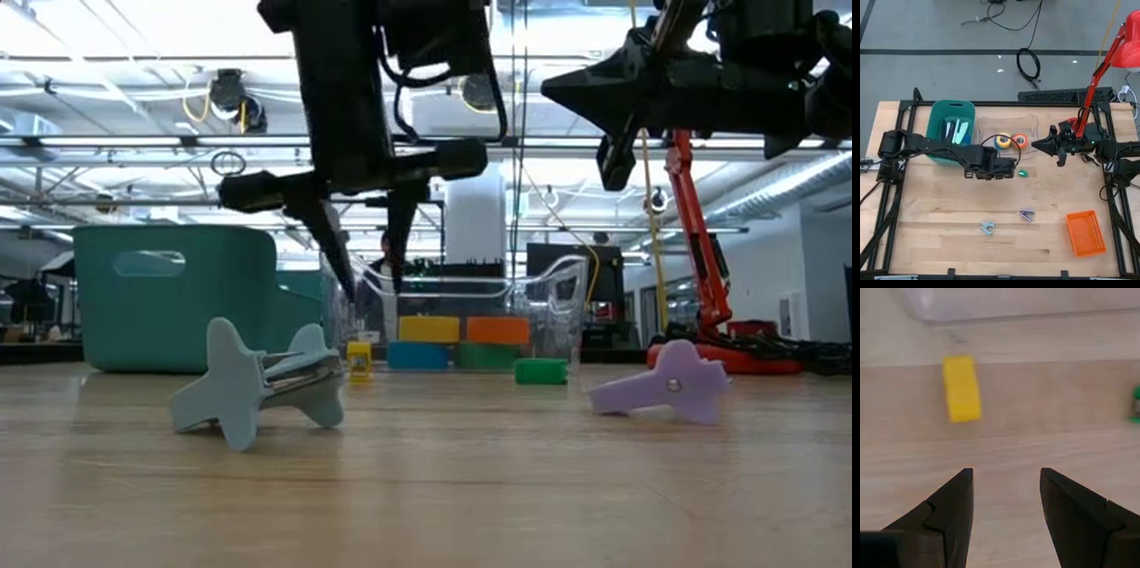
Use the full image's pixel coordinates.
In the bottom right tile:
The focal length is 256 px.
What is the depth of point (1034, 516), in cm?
18.2
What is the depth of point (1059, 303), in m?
0.159
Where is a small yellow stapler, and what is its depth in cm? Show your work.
Pixel: (962, 388)
Edge pixels: (957, 355), (966, 421)
Size in pixels = sqrt((966 - 957)**2 + (421 - 355)**2) = 67 px
True size ~ 3.8 cm
Depth = focal length * true size / size in pixels = 256 * 3.8 / 67 = 14.5 cm
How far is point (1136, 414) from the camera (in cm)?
17.9
